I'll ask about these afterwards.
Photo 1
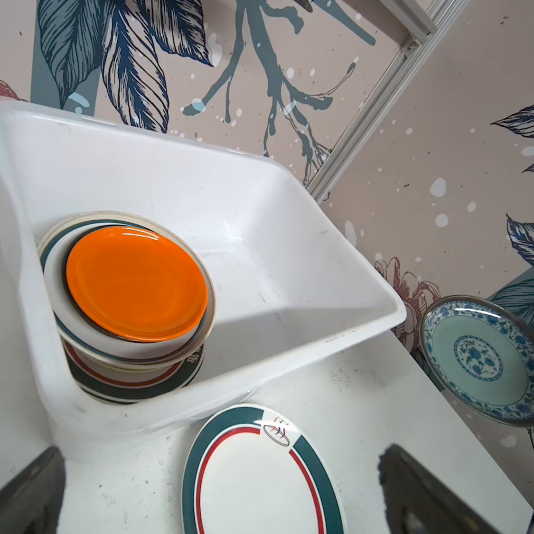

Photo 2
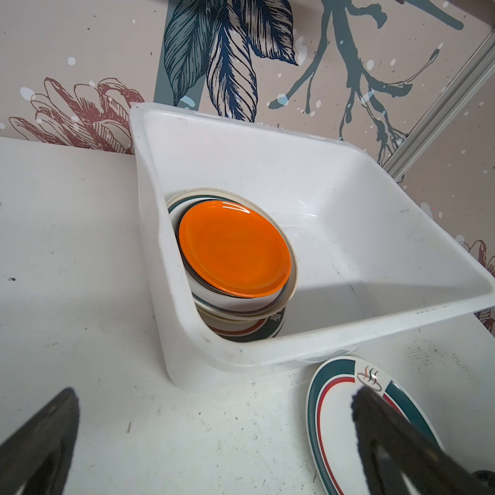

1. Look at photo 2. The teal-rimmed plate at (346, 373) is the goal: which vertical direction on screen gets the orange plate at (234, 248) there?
down
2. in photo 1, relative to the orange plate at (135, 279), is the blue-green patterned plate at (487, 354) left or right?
right
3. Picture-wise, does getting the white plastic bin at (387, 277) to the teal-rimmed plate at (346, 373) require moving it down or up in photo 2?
down
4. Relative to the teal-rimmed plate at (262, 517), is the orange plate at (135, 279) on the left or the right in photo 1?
left
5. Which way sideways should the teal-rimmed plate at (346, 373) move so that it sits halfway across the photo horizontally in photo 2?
left
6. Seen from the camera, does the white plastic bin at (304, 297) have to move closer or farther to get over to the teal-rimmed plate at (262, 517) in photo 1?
closer
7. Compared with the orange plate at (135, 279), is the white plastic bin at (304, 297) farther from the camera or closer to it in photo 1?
farther
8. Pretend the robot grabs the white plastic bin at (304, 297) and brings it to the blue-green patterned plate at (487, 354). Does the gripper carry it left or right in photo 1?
right
